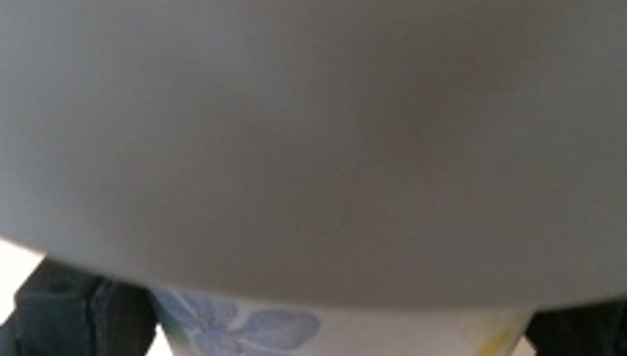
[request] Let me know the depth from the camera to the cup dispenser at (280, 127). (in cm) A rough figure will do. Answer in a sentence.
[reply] I'd estimate 4 cm.
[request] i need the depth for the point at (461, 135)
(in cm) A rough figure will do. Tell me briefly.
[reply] Somewhere near 4 cm.
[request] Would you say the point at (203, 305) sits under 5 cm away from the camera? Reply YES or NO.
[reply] NO
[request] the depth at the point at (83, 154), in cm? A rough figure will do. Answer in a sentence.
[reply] The camera is 4 cm from the point at (83, 154).
